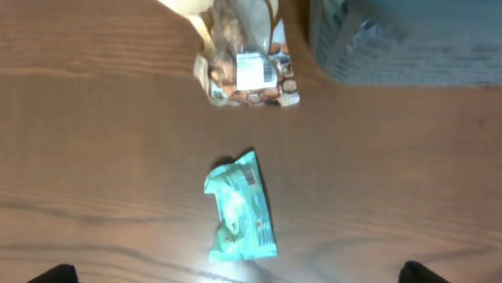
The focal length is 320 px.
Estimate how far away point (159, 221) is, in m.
0.42
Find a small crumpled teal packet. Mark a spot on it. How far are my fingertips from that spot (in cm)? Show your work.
Where the fingertips would meet: at (208, 282), depth ≈ 9.5 cm
Small crumpled teal packet: at (240, 204), depth ≈ 35.9 cm
Forward = object depth - fingertip depth = 35.9 - 9.5 = 26.4 cm
Right of the fingertips ≈ 3.4 cm
Down from the fingertips ≈ 0.5 cm
Straight-line distance = √(forward² + right² + down²) = √(26.4² + 3.4² + 0.5²) = 26.6 cm
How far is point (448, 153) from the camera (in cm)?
36.3
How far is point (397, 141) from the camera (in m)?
0.37
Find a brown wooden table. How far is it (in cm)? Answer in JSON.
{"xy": [45, 142], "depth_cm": 44.1}
